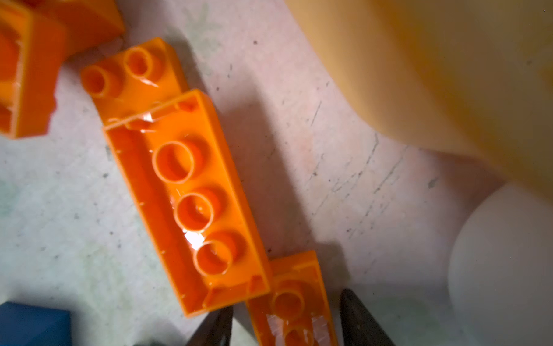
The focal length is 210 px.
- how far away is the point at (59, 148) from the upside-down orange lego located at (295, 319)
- 11.7 cm.
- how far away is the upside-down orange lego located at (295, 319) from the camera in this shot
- 7.8 cm.
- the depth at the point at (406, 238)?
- 8.8 cm.
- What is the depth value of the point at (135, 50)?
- 7.0 cm.
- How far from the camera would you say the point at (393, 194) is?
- 8.6 cm.
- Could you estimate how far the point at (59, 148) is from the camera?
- 9.0 cm.
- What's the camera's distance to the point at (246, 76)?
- 8.3 cm.
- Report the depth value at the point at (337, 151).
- 8.5 cm.
